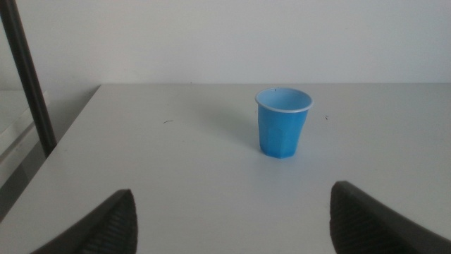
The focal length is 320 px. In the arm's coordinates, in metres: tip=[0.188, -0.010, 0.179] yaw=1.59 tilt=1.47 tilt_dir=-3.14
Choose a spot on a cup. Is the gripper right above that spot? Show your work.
Cup: pixel (282, 121)
Going straight down, the gripper lands: below the image
Gap right in the image ≈ 0.070 m
Gap up in the image ≈ 0.245 m
Image right, in the arm's axes = (cos(yaw), sin(yaw)) = (cos(1.59), sin(1.59)) = (-0.019, 1.000)
Image up, in the arm's axes = (-sin(yaw), cos(yaw)) = (-1.000, -0.019)
Move = gap right × image right + gap up × image up = 0.070 × (-0.019, 1.000) + 0.245 × (-1.000, -0.019) = (-0.246, 0.065) m
Target = tip + move = (0.188, -0.010) + (-0.246, 0.065) = (-0.058, 0.055) m
Distance to move = √((-0.246)² + 0.065²) = 0.254 m
Lined up (within 0.02 m)? 0.254 ≥ 0.02, so no
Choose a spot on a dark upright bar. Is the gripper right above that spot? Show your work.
Dark upright bar: pixel (29, 77)
Going straight down, the gripper lands: below the image
Gap right in the image ≈ -0.240 m
Gap up in the image ≈ 0.293 m
Image right, in the arm's axes = (cos(yaw), sin(yaw)) = (cos(1.59), sin(1.59)) = (-0.019, 1.000)
Image up, in the arm's axes = (-sin(yaw), cos(yaw)) = (-1.000, -0.019)
Move = gap right × image right + gap up × image up = -0.240 × (-0.019, 1.000) + 0.293 × (-1.000, -0.019) = (-0.288, -0.246) m
Target = tip + move = (0.188, -0.010) + (-0.288, -0.246) = (-0.100, -0.256) m
Distance to move = √((-0.288)² + (-0.246)²) = 0.379 m
Lined up (within 0.02 m)? 0.379 ≥ 0.02, so no
